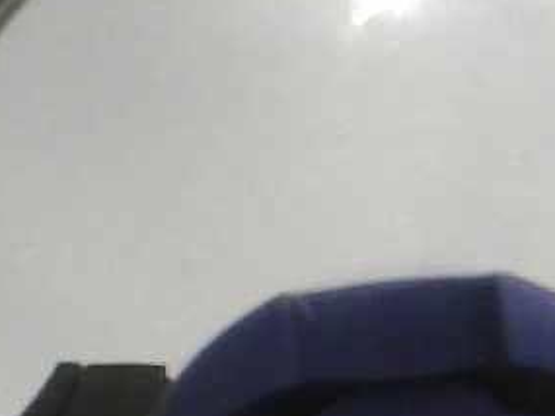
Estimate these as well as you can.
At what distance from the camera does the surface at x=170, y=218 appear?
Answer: 27.5 cm.
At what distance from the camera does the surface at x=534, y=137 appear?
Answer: 26.3 cm.
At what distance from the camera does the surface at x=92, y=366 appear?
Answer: 10.3 cm.
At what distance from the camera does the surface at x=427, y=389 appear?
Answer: 8.2 cm.
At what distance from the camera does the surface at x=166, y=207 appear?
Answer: 27.5 cm.
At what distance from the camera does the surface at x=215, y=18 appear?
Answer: 27.2 cm.
